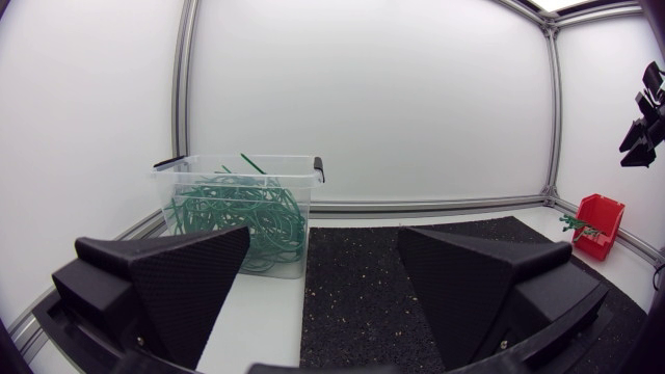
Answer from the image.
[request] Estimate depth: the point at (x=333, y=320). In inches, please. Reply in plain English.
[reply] Its depth is about 9.8 inches.
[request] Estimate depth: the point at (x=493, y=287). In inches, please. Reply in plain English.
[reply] Its depth is about 1.6 inches.
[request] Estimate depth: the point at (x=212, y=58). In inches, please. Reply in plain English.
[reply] Its depth is about 22.3 inches.
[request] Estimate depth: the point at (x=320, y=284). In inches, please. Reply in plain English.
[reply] Its depth is about 12.7 inches.
